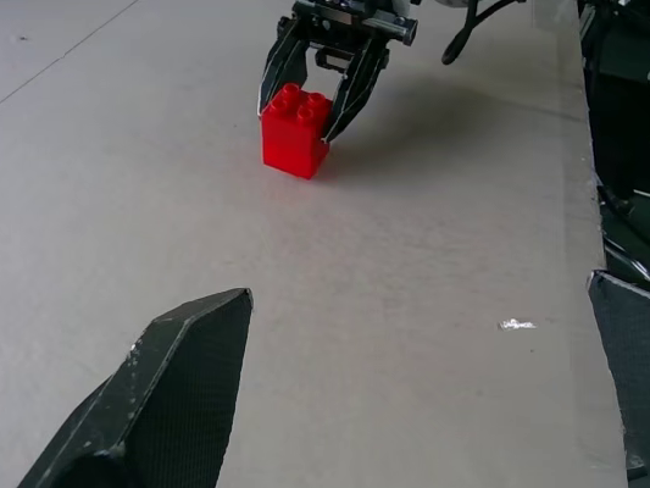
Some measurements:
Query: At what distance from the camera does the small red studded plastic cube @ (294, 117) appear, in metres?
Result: The small red studded plastic cube @ (294, 117) sits about 0.26 m away.
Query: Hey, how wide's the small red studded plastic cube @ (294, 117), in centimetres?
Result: Probably around 4 cm.
